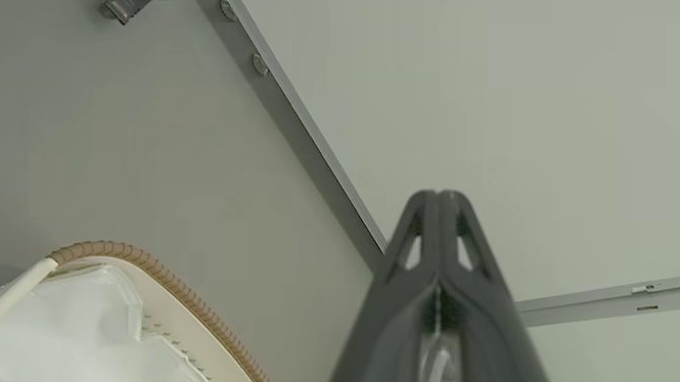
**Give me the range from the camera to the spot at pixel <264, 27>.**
Approx. 72.7 centimetres.

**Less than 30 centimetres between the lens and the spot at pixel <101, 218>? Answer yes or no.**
No.

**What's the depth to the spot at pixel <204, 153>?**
Approx. 70.9 centimetres.

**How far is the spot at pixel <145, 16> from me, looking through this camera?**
Approx. 67.8 centimetres.

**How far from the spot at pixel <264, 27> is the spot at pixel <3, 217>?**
Approx. 39.8 centimetres.

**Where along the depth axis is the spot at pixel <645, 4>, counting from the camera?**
Approx. 54.0 centimetres.

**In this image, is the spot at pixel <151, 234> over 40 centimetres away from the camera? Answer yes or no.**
Yes.

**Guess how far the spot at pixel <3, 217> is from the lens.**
Approx. 49.6 centimetres.

